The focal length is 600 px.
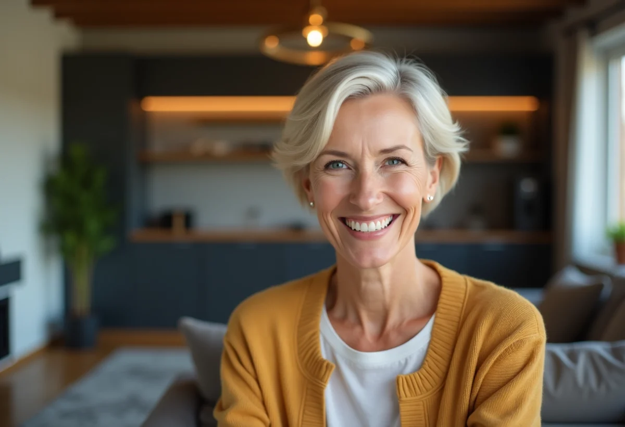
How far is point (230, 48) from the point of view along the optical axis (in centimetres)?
599

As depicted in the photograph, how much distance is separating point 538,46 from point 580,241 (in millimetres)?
2140

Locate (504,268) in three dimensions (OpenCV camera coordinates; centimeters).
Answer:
(172, 49, 539)

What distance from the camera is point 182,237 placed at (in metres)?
5.50

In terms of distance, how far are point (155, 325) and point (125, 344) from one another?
32 centimetres

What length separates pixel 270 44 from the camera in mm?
3301

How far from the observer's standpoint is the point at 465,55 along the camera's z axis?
217 inches

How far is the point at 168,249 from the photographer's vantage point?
552cm

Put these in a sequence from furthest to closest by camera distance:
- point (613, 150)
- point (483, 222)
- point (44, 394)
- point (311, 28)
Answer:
point (483, 222) → point (613, 150) → point (44, 394) → point (311, 28)

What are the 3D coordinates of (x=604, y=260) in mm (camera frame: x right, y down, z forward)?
(2167, 348, 4457)

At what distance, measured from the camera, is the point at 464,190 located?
6.04 m

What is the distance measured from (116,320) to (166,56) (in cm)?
249

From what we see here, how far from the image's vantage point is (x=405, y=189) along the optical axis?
124cm

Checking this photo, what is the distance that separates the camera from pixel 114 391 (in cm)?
409

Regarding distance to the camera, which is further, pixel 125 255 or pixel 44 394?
pixel 125 255

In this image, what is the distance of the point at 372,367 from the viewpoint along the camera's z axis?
129 centimetres

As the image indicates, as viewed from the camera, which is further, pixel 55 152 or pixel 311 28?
pixel 55 152

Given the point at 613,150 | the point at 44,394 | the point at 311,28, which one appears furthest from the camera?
the point at 613,150

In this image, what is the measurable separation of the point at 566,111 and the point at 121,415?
407 cm

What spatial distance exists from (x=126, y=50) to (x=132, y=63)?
52 cm

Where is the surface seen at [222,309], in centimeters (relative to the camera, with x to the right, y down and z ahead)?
(-83, 88, 554)

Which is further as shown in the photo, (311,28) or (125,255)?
(125,255)

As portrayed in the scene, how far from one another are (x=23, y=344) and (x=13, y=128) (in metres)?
1.76
